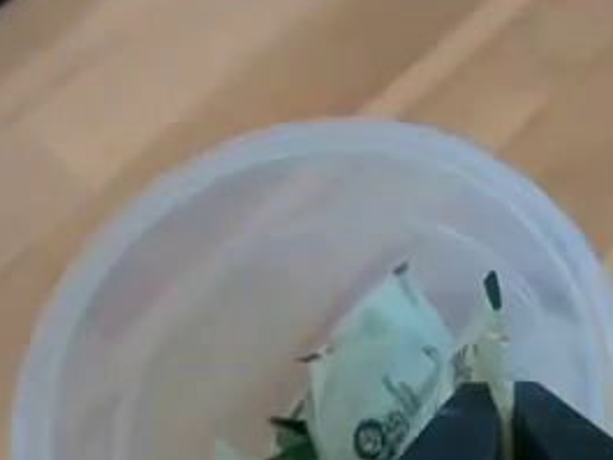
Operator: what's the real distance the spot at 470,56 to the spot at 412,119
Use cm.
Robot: 3.3 cm
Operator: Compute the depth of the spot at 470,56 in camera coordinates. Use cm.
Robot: 26.3 cm
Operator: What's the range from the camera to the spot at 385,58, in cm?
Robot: 27.1 cm
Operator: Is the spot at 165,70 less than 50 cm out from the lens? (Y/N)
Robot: Y
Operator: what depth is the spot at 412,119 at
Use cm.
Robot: 25.6 cm
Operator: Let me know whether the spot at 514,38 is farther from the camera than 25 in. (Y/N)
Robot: N
